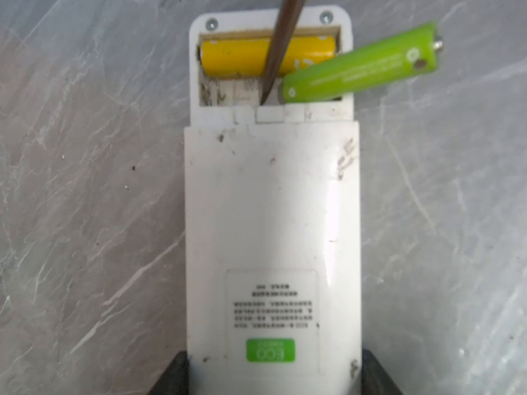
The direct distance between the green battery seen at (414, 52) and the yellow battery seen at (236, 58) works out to 5.1 centimeters.
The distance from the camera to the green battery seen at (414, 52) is 7.1 centimeters.
